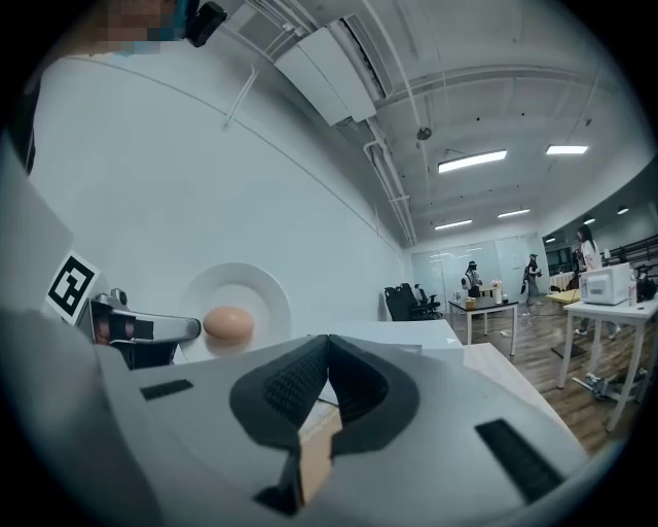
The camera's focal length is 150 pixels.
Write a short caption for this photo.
A gripper's wide-angle view of a workspace in a large room with people and tables in the background.
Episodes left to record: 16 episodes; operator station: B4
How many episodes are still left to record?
There are 16 episodes left to record.
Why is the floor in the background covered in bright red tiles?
The floor isn't red tile; it's brown and looks like wood.
Who's farther from the camera here, pixel (368,287) or pixel (223,173)? Use a full sentence.
From the camera's viewpoint, the farther of pixel (368,287) and pixel (223,173) is pixel (368,287).
If I'm looking through this camera, how far away is pixel (418,187)? Tell me briefly.
The depth of pixel (418,187) is 3.53 meters.
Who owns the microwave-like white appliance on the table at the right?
Can't tell from the photo.
Tell me the distance from the viewpoint to pixel (352,156). Tell me briefly.
The z-distance from the camera to pixel (352,156) is 2.20 meters.
Is pixel (412,215) or the plate at (246,295) the nearer one? Use a full sentence.
Between the plate at (246,295) and pixel (412,215), the nearer to the camera turns out to be the plate at (246,295).
